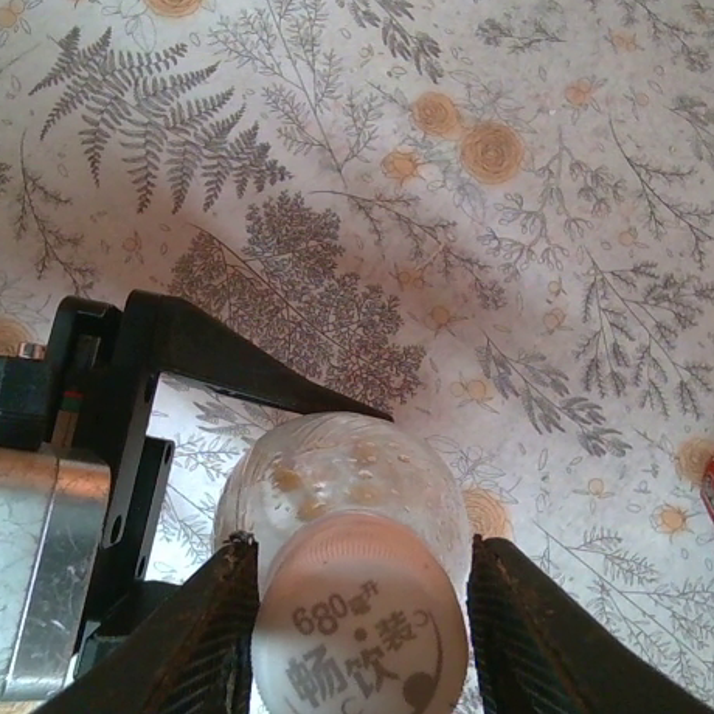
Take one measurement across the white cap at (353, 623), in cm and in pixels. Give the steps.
Physical size ≈ 3.0 cm
Endpoints: (256, 623), (464, 623)
Size in pixels = 464 - 256 = 208 px
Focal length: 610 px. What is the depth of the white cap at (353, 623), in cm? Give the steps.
Depth = focal length * physical size / size in pixels = 610 * 3.0 / 208 = 8.8 cm
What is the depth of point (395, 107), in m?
0.360
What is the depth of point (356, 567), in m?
0.088
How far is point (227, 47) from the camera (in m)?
0.357
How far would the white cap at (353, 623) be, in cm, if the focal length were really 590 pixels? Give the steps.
Depth = focal length * physical size / size in pixels = 590 * 3.0 / 208 = 8.5 cm
